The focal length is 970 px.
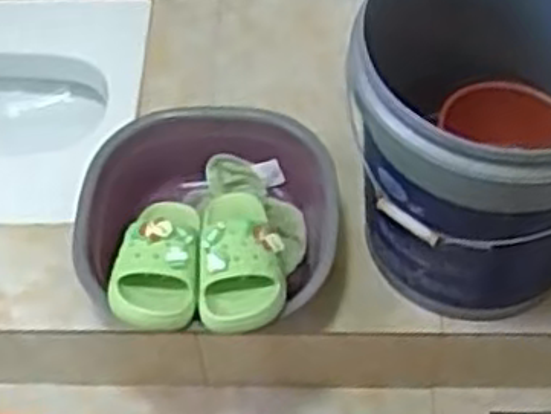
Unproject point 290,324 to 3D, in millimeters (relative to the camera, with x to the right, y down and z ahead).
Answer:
(18, 139, 1162)

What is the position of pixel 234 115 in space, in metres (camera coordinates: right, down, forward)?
(-0.053, -0.119, 1.253)

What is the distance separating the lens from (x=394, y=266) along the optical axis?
111.9cm

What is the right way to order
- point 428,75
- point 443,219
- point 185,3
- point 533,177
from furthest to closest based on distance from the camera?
1. point 185,3
2. point 428,75
3. point 443,219
4. point 533,177

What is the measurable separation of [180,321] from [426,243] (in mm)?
286

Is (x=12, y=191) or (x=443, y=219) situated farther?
(x=12, y=191)

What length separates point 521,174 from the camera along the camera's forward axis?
0.892m

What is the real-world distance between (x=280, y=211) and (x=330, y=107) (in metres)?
0.177

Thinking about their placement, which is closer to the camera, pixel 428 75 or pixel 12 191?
pixel 428 75

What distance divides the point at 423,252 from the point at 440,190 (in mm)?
103

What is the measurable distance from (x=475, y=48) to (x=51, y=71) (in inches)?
27.60

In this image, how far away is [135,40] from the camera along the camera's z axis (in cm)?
147.6

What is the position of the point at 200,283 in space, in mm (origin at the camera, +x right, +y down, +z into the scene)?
(-82, 83, 1068)

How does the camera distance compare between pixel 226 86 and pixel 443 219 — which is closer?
pixel 443 219

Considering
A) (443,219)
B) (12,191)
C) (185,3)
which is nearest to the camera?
(443,219)

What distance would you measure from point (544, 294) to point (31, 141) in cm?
82.9

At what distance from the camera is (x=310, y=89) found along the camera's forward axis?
1.344 meters

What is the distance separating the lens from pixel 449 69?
109.9 cm

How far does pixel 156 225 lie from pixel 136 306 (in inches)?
3.65

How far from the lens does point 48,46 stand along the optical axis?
147.9 centimetres

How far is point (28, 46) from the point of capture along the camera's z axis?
1.483 meters

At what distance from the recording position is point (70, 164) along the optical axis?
133.1cm

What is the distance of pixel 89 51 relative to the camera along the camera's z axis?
4.821 feet
